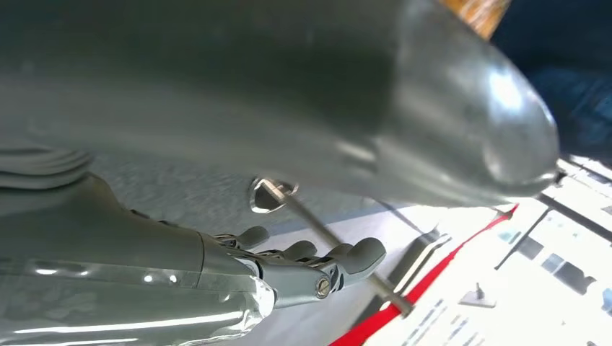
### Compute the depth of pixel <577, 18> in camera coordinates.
50.7 centimetres

